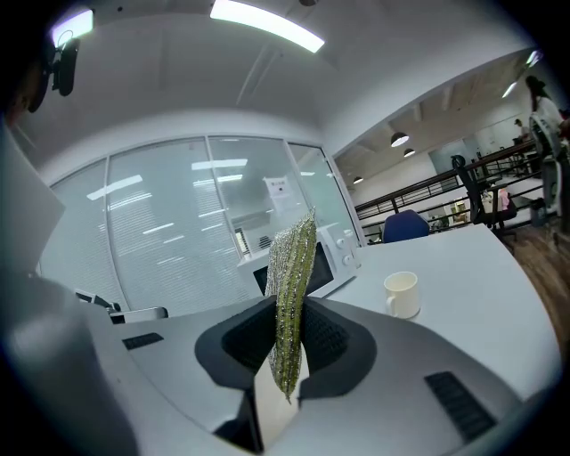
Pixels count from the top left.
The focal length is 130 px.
[INFO] the green-yellow scrubber seen at (289,295) camera depth (cm): 9
[INFO] closest between the spot at pixel (192,253) and the spot at pixel (367,250): spot at pixel (367,250)
[INFO] the spot at pixel (315,155) depth (from camera) (cm): 219
[INFO] the spot at pixel (255,191) minus the spot at pixel (167,184) depth (cm): 46
[INFO] the spot at pixel (252,213) z distance from camera (cm): 133
[INFO] depth at the spot at pixel (318,318) (cm): 7
[INFO] 3D dist the spot at pixel (192,253) to the green-yellow scrubber seen at (289,295) (cm): 118
